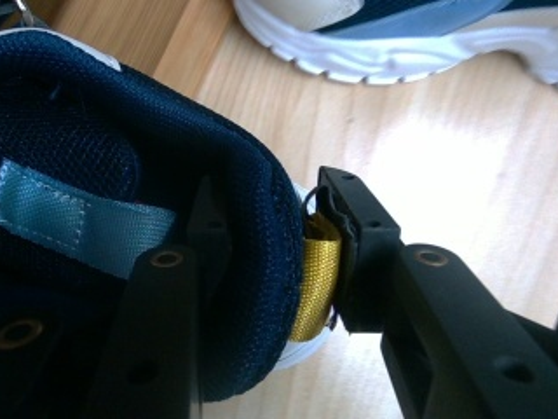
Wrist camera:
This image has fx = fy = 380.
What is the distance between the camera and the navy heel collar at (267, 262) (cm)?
7.9 centimetres.
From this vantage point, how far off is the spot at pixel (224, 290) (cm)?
8.1 centimetres.
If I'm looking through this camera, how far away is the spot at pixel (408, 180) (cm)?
18.1 centimetres.
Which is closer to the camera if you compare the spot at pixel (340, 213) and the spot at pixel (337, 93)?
The spot at pixel (340, 213).
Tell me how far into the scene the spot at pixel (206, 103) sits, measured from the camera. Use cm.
17.9 centimetres.
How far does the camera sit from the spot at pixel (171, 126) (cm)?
9.9 centimetres.
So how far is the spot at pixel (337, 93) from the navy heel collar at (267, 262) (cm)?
12.7 centimetres.
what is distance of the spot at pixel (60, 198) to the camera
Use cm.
9.5 centimetres.
